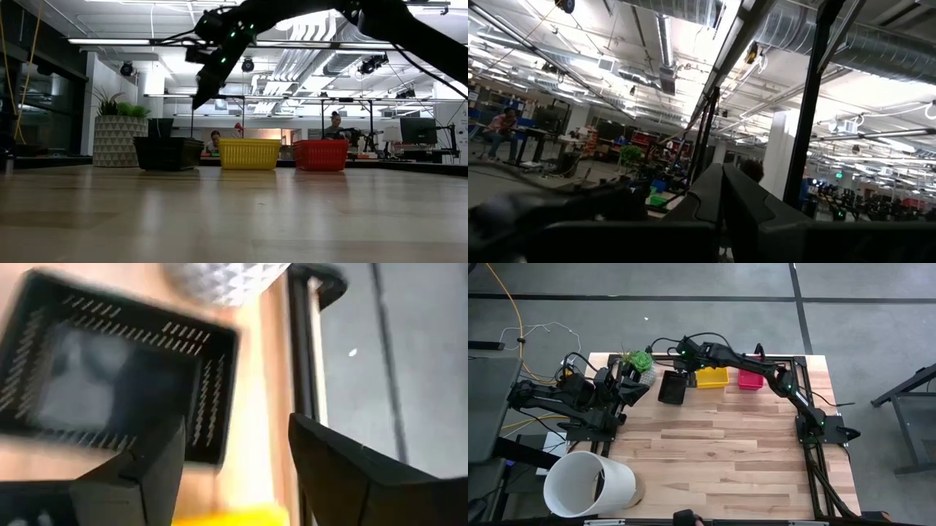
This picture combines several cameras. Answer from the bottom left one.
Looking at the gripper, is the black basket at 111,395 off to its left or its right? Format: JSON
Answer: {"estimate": "left"}
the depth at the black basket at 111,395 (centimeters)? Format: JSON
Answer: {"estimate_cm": 22.9}
